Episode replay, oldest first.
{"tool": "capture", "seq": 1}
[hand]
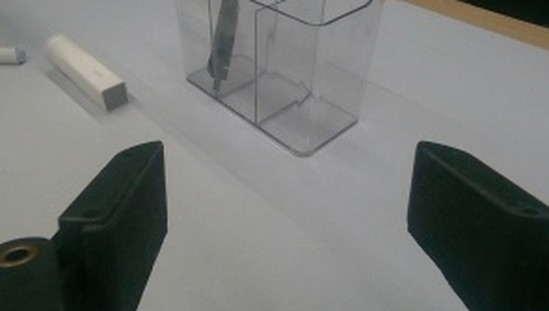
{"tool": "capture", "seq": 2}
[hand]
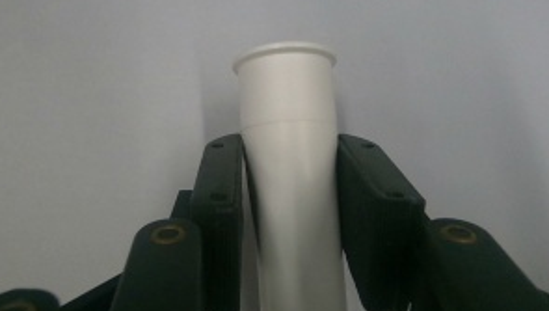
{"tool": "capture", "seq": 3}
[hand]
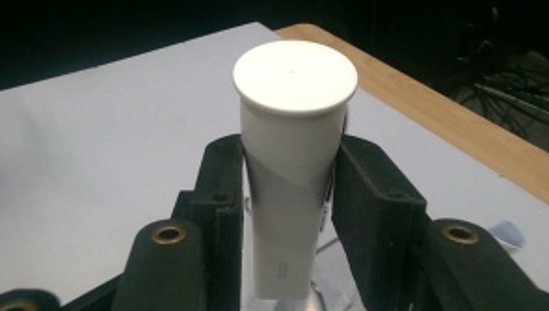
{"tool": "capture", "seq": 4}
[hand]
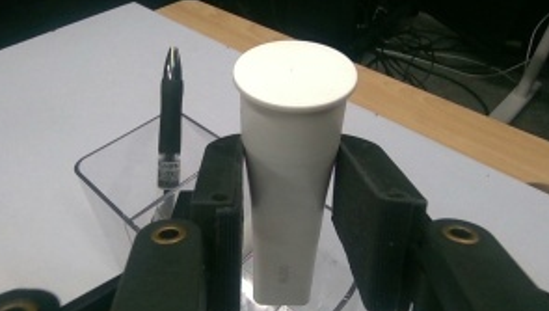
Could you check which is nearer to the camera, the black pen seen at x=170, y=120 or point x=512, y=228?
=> the black pen seen at x=170, y=120
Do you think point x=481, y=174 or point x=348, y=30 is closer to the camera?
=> point x=481, y=174
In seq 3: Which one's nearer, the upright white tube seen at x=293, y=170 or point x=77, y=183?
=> the upright white tube seen at x=293, y=170
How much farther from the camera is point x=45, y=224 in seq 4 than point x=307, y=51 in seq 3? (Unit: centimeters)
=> 19.1 centimetres
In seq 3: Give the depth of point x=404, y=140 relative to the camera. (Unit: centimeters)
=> 41.8 centimetres
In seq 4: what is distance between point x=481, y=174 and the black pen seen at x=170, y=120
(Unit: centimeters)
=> 25.4 centimetres
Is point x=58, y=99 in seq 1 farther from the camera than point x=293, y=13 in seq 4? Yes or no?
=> no
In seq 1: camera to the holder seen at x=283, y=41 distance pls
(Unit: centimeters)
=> 20.8 centimetres
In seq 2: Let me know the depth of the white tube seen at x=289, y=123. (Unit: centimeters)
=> 8.0 centimetres
